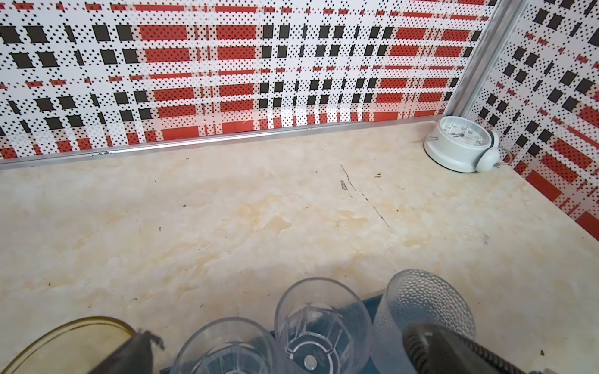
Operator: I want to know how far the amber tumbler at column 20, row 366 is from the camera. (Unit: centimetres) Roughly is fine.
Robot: 16 centimetres.
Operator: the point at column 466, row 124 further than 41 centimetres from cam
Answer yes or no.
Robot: Yes.
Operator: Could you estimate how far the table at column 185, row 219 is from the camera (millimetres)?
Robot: 417 millimetres.
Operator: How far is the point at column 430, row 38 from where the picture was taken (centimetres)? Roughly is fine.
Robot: 63 centimetres.
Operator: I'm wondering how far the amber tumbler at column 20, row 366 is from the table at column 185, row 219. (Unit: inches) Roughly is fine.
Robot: 10 inches.
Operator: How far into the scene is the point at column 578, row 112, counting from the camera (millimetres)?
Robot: 560 millimetres.
